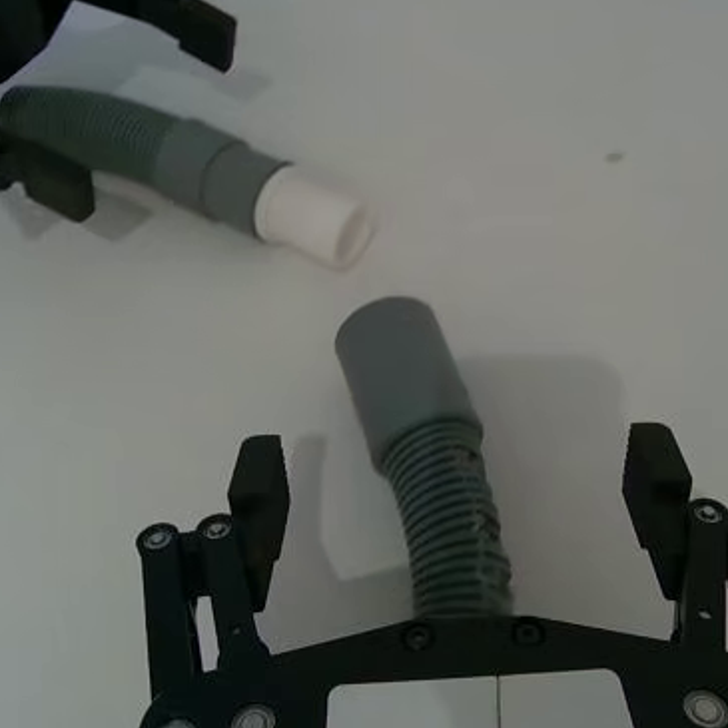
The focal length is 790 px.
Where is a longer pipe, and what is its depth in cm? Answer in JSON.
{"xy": [441, 495], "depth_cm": 16.1}
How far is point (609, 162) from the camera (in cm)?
24.0
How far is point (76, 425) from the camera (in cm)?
20.3
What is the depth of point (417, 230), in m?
0.23
